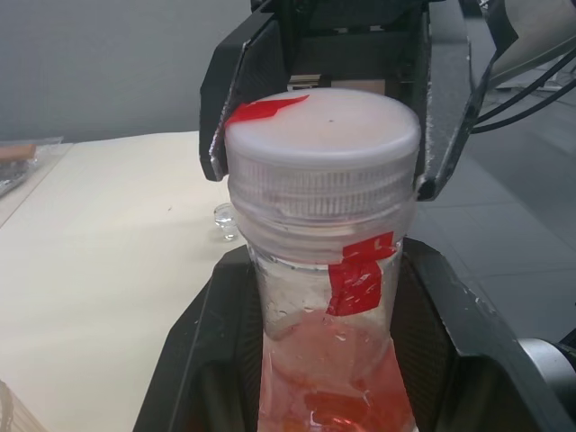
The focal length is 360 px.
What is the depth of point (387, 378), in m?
0.088
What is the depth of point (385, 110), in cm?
6.6
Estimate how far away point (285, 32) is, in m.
0.109
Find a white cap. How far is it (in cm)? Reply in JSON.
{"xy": [327, 164], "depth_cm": 5.4}
